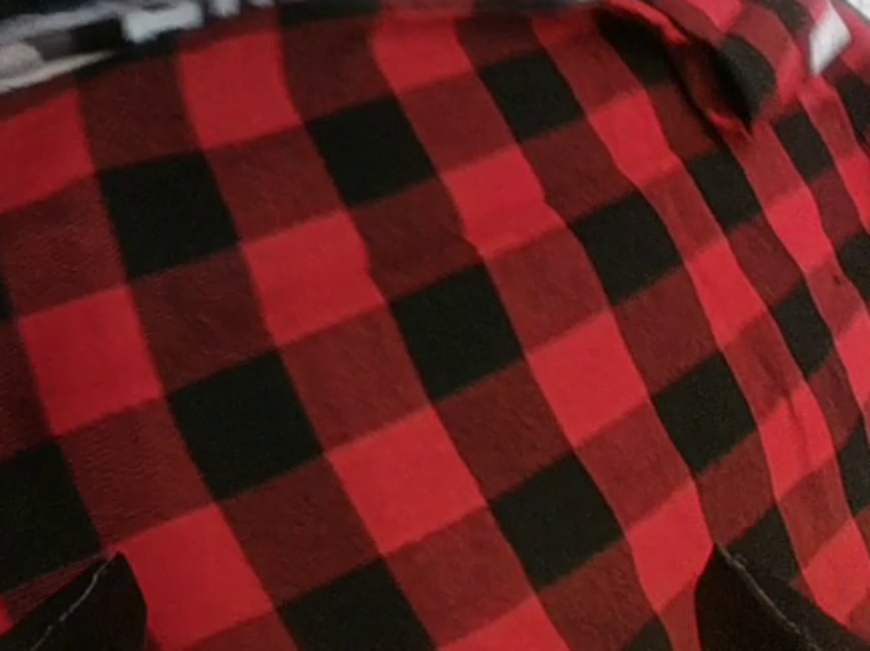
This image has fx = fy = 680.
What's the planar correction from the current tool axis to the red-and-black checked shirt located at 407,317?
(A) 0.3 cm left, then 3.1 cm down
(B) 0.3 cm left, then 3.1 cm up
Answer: (A) 0.3 cm left, then 3.1 cm down
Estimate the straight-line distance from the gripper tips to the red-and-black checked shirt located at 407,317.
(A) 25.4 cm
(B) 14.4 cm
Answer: (B) 14.4 cm
